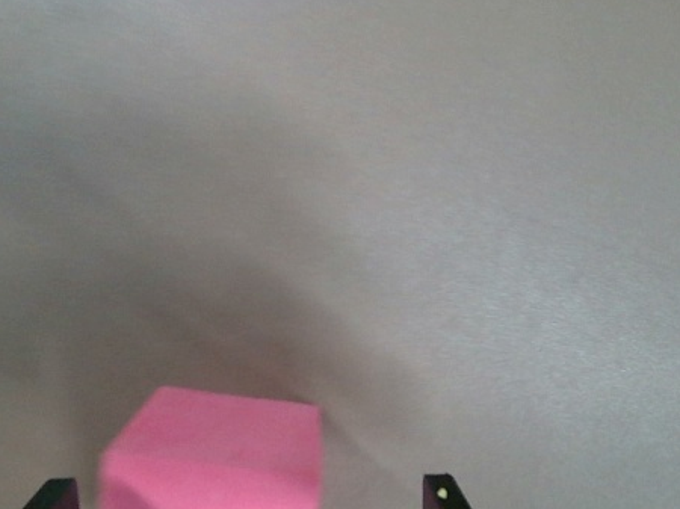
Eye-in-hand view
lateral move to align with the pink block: 1 centimeter left
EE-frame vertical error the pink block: 1 centimeter up
